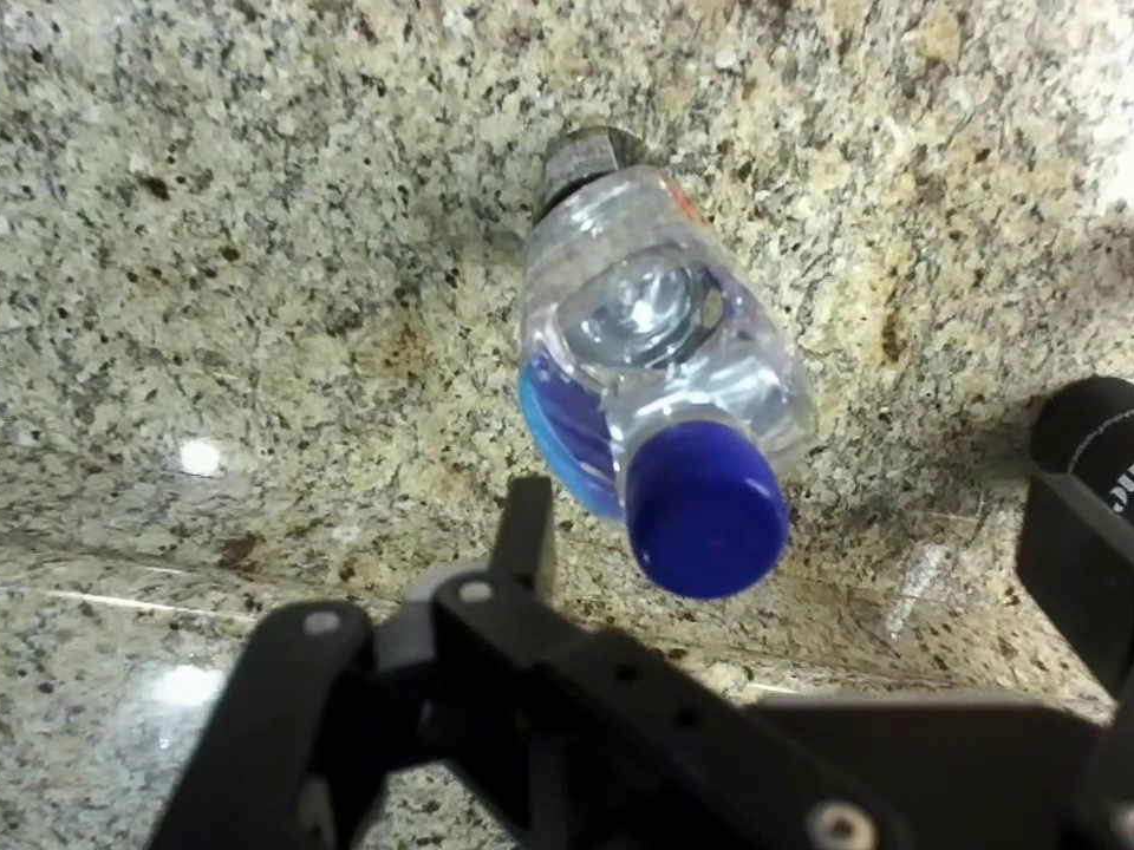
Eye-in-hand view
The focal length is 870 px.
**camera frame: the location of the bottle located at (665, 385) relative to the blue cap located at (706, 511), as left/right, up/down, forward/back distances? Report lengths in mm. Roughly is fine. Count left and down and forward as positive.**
(+6, -25, +32)

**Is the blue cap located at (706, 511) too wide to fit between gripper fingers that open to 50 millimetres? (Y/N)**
N

